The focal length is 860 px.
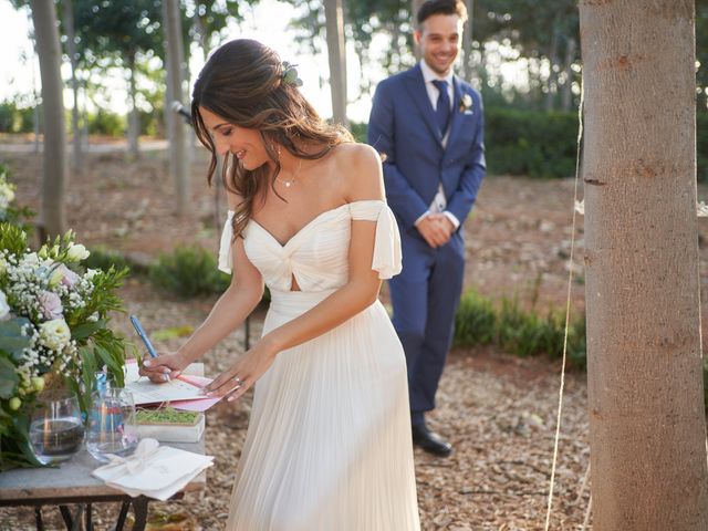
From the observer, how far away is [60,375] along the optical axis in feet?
7.04

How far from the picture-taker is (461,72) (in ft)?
51.8

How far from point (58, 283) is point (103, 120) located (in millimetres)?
32386

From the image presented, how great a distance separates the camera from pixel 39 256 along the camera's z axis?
2250mm

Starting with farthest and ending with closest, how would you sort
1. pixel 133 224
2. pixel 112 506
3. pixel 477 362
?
1. pixel 133 224
2. pixel 477 362
3. pixel 112 506

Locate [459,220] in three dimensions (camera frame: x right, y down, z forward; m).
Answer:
(0.57, -0.24, 4.61)

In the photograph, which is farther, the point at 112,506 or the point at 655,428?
the point at 112,506

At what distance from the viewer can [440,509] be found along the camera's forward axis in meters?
4.02

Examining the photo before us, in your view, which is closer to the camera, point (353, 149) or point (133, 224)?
point (353, 149)

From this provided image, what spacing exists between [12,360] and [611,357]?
1725mm

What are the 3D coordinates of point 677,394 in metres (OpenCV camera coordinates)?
(0.99, 0.39, 2.64)

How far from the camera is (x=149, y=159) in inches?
793

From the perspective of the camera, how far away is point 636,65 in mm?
2486

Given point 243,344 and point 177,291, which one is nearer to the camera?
point 243,344

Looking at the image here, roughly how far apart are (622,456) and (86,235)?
32.5 ft

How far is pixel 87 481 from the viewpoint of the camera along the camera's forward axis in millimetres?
1942

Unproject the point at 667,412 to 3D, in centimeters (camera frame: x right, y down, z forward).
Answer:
(96, 45, 264)

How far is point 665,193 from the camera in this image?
2.52 m

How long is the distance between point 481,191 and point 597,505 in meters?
13.6

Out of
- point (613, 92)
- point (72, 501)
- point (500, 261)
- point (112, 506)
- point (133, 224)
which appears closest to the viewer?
point (72, 501)

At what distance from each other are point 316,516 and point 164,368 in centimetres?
63

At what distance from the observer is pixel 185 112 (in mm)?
4328

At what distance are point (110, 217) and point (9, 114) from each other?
1248 centimetres
